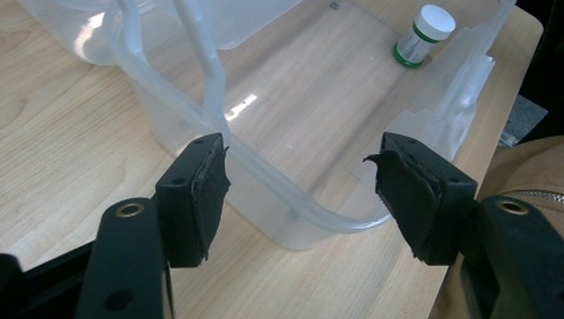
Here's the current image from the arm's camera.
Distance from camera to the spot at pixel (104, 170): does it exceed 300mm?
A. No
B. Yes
A.
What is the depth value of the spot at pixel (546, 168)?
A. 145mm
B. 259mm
B.
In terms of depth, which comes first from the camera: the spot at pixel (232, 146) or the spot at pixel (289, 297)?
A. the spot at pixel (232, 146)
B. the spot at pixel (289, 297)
A.
